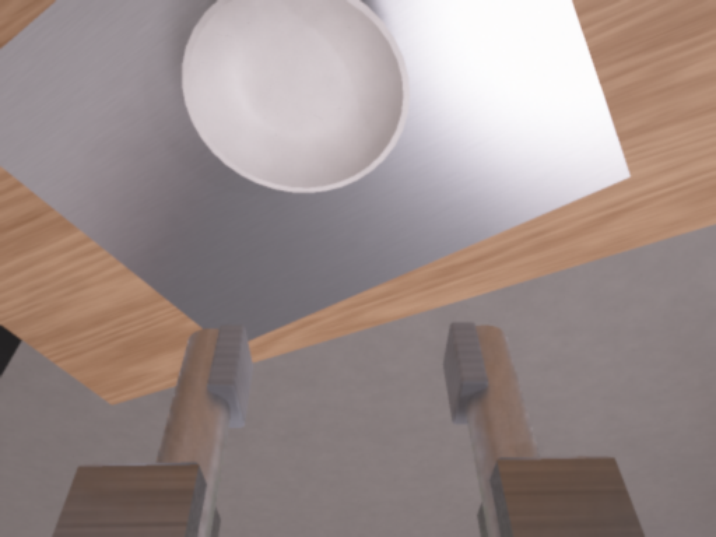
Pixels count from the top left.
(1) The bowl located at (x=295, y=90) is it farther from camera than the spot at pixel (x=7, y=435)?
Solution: No
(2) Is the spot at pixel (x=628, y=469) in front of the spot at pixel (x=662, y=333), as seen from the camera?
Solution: No
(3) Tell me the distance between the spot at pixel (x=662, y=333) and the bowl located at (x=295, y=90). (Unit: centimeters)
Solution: Roughly 184 cm
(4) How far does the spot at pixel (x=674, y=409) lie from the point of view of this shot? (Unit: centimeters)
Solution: Roughly 208 cm
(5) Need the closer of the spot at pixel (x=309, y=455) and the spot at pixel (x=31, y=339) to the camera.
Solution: The spot at pixel (x=31, y=339)
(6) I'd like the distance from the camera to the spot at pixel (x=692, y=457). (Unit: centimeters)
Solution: Roughly 233 cm
